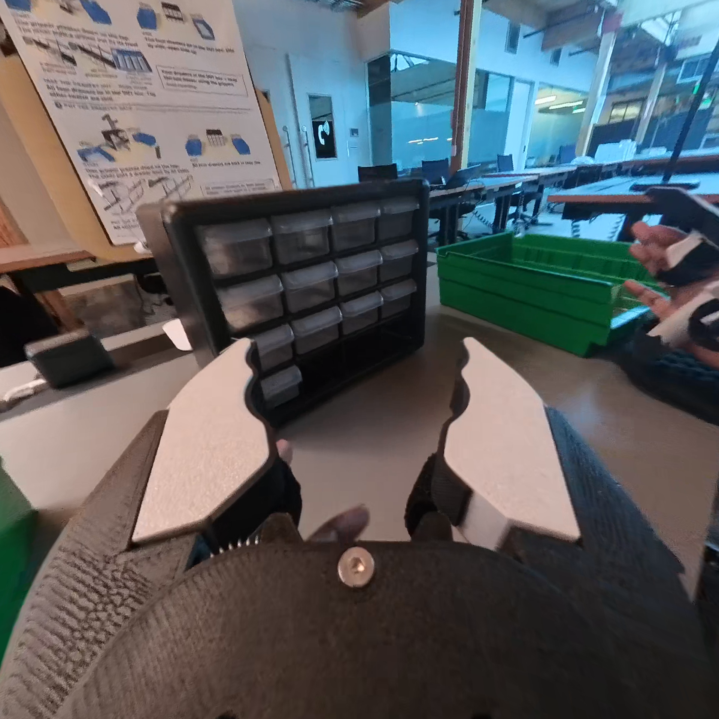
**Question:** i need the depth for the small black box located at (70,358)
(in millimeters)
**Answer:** The depth is 418 millimeters.

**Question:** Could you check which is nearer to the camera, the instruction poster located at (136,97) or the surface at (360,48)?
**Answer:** The instruction poster located at (136,97), it seems.

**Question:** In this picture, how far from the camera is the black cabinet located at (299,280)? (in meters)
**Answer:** Approximately 0.274 meters.

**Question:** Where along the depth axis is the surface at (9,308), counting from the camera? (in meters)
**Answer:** Its depth is about 1.458 meters.

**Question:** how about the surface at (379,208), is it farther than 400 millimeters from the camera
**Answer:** no

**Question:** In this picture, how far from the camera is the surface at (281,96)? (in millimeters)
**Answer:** Close to 4202 millimeters.

